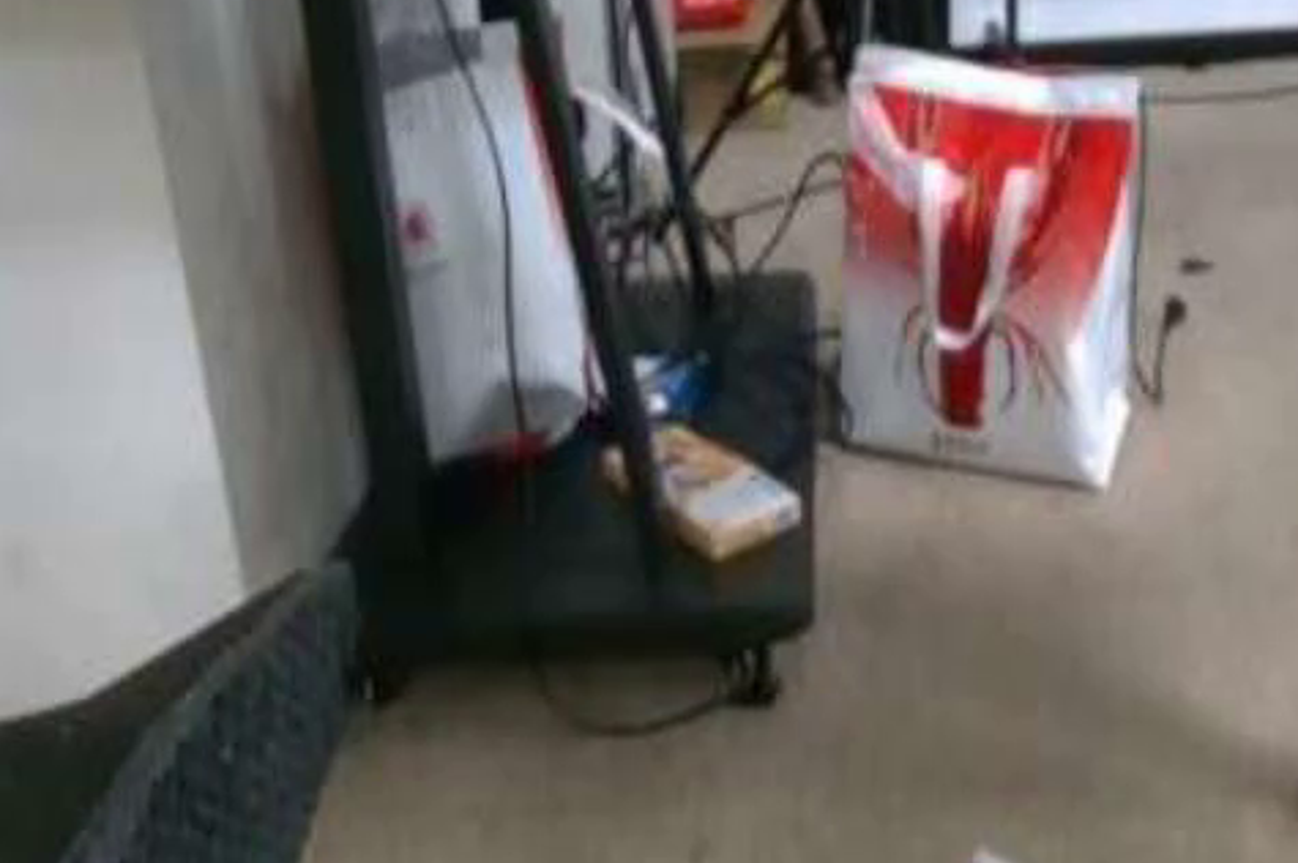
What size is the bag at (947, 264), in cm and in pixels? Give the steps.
True size ~ 28.0 cm
Edges: (847, 261), (1131, 271)
Size in the image = sqrt((1131 - 847)**2 + (271 - 261)**2) = 284 px
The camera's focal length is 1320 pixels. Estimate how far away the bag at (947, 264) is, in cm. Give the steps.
Distance = focal length * true size / size in the image = 1320 * 28.0 / 284 = 130.1 cm
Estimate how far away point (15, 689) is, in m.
1.000
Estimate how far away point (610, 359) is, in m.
1.029
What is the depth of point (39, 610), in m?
0.982
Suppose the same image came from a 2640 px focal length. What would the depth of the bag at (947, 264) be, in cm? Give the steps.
Distance = focal length * true size / size in the image = 2640 * 28.0 / 284 = 260.3 cm
